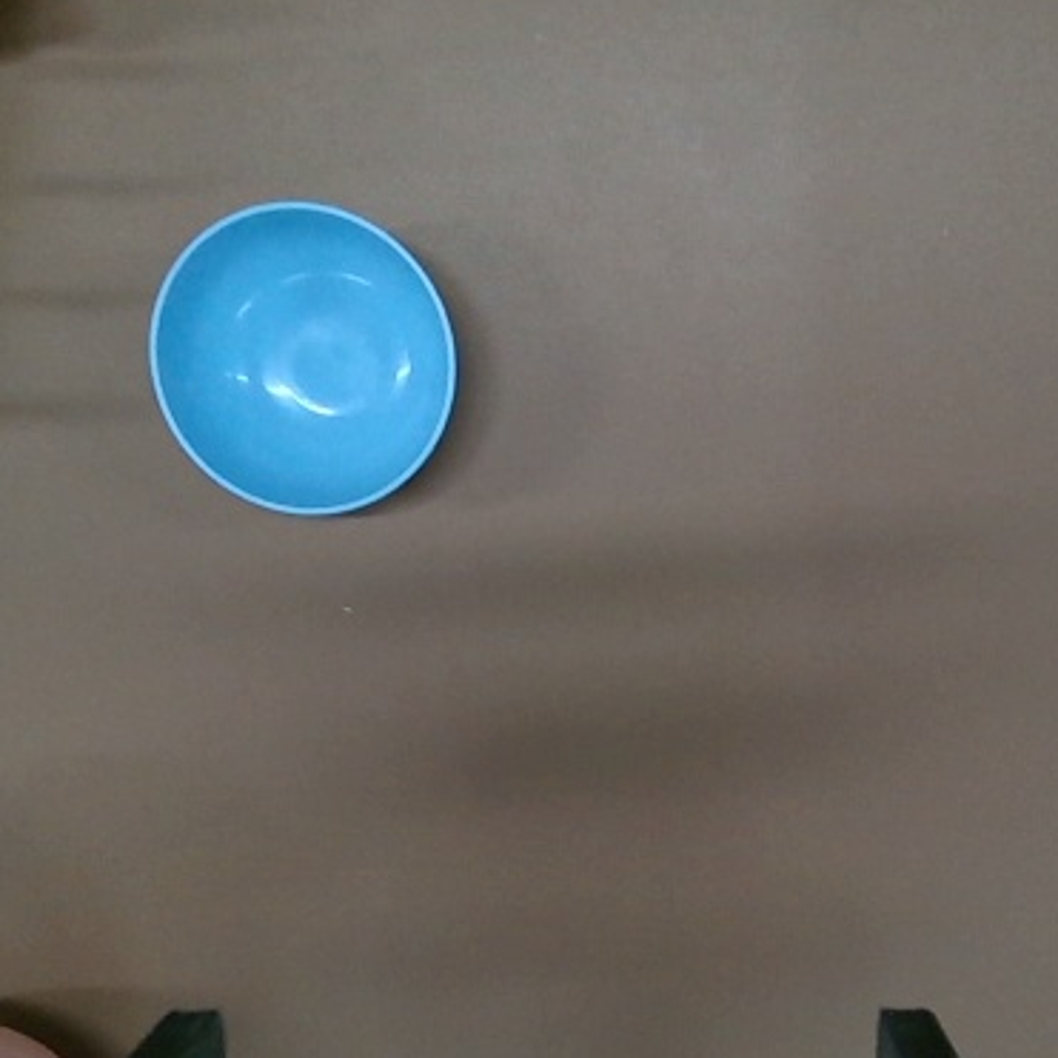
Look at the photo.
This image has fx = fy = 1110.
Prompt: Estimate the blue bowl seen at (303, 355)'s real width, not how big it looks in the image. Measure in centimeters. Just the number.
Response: 13.3

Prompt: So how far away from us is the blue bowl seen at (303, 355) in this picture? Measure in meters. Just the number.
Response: 0.522

